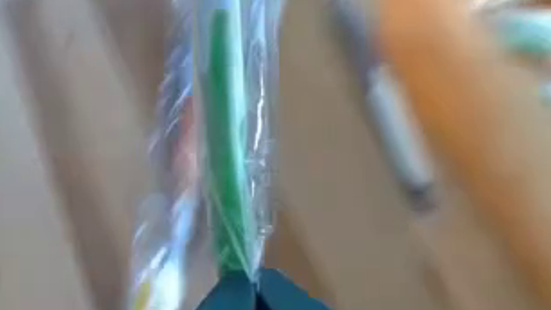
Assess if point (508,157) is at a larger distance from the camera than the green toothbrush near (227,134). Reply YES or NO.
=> YES
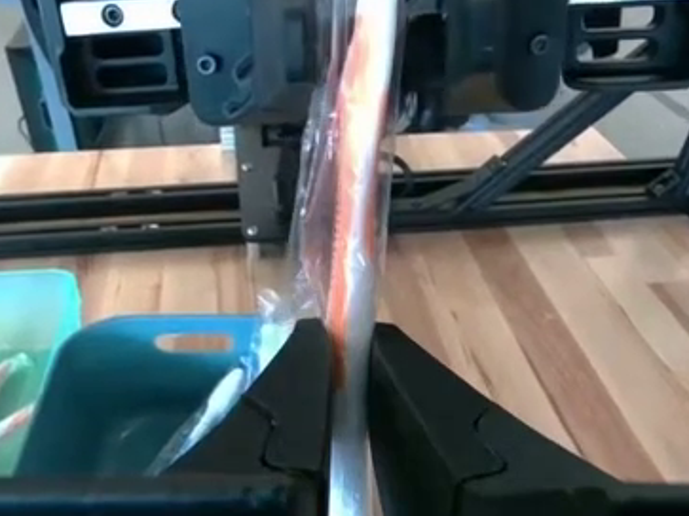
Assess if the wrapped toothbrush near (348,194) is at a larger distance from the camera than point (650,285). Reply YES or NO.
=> NO
